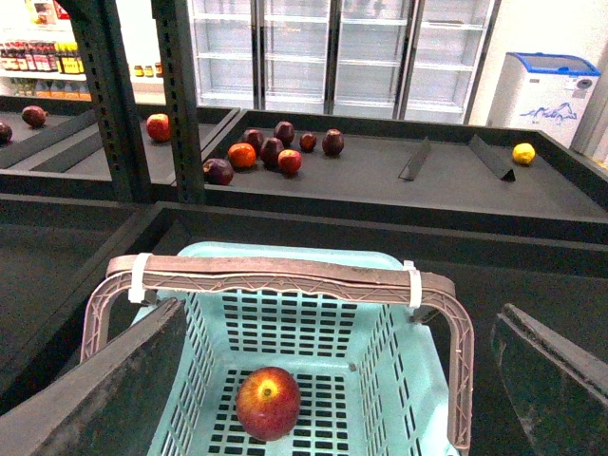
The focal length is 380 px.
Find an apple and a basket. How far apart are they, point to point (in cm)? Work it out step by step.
Apple: pixel (269, 403), depth ~ 42.8 cm
Basket: pixel (419, 381), depth ~ 33.4 cm
Gap across the image ~ 15.4 cm
Depth gap = 42.8 - 33.4 = 9.4 cm
Straight-line distance = sqrt(gap across the image**2 + depth gap**2) = sqrt(15.4**2 + 9.4**2) = 18.0 cm
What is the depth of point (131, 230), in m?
0.735
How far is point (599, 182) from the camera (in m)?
1.102
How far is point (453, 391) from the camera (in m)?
0.259
